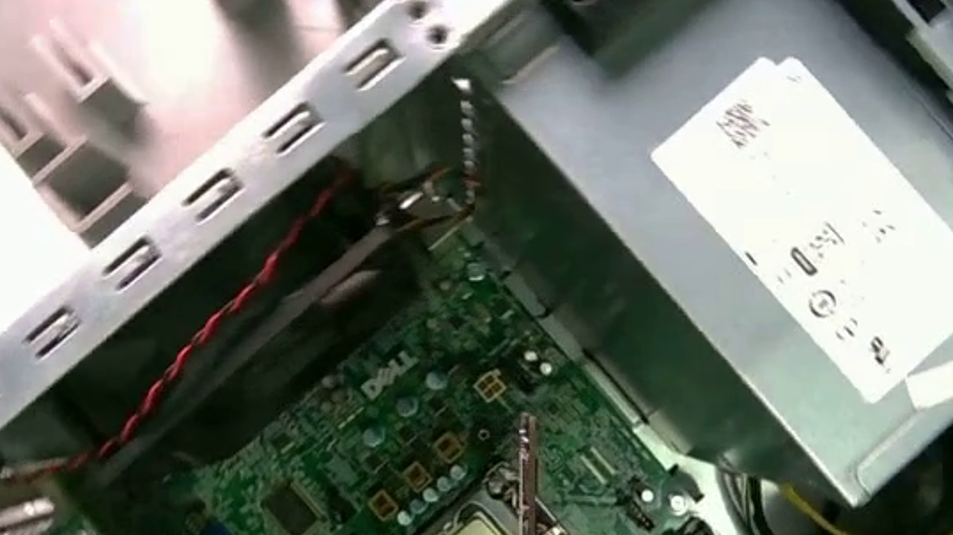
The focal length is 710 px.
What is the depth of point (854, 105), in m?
0.166
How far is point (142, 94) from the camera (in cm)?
31.3
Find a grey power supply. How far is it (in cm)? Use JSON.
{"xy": [684, 273], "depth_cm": 16.4}
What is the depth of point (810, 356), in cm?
16.4
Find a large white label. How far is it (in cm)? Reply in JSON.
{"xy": [826, 227], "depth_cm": 16.5}
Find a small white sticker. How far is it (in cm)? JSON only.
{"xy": [941, 387], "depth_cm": 16.4}
